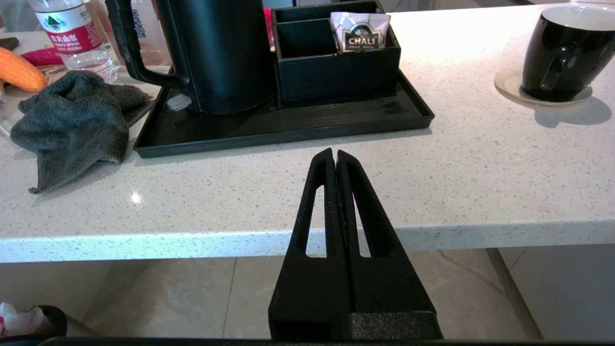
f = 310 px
Prompt: The point at (116,63) — depth?
Response: Estimated at 0.493 m.

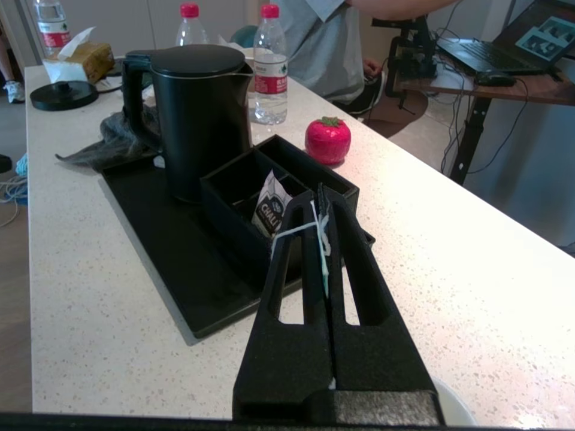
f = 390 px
Prompt: The point at (136,360) — depth?
Response: Estimated at 0.360 m.

